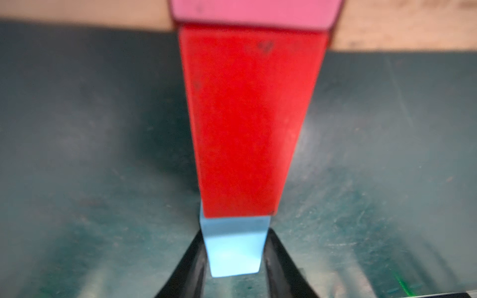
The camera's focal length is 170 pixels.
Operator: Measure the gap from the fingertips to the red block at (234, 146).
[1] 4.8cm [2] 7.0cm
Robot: [2] 7.0cm
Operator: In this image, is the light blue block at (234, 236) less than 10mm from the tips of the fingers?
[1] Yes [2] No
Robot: [2] No
